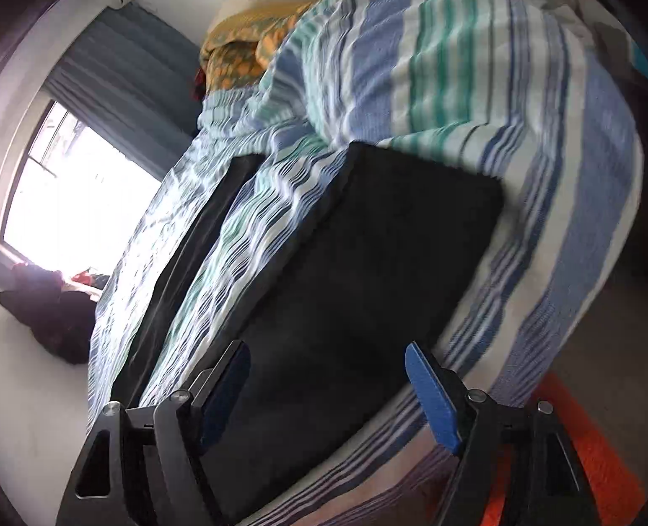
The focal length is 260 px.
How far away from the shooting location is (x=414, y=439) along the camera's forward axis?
104mm

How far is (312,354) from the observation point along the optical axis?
15.5 cm

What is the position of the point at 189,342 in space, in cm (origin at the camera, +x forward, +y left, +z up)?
(28.3, 17.0, -9.8)

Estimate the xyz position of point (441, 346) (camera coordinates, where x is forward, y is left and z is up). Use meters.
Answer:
(0.123, -0.063, -0.044)

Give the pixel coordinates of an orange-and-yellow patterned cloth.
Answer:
[239,51]

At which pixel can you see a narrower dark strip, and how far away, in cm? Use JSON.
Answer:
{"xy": [189, 255], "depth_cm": 44.2}

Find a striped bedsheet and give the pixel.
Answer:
(470,72)

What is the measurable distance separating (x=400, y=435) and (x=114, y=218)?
3.092m

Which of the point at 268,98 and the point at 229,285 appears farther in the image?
the point at 268,98

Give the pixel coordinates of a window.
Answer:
(70,205)

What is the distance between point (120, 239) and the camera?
219.8cm

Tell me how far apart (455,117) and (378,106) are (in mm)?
74

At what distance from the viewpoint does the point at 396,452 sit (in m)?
0.105

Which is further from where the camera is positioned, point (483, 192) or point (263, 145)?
point (263, 145)

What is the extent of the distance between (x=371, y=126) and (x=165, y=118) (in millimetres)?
2445

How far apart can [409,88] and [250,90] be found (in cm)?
65.4

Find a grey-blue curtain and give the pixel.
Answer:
(125,80)

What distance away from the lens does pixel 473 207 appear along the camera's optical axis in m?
0.126

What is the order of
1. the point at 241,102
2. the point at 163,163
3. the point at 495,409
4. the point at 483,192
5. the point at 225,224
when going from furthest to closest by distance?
1. the point at 163,163
2. the point at 241,102
3. the point at 225,224
4. the point at 483,192
5. the point at 495,409

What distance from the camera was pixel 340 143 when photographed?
0.280 m

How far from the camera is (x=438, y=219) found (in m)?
0.137

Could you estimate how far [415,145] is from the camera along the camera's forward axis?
170 millimetres
